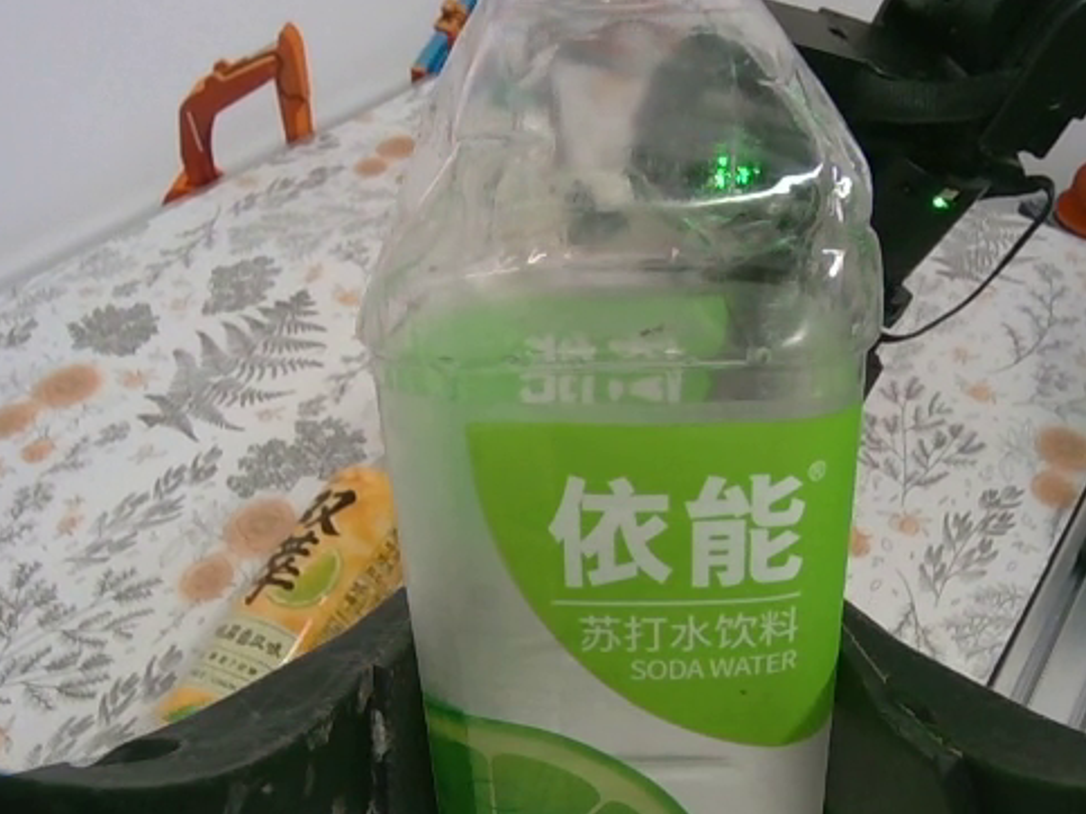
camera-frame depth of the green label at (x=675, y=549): 8.9 centimeters
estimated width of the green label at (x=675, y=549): 3.5 centimeters
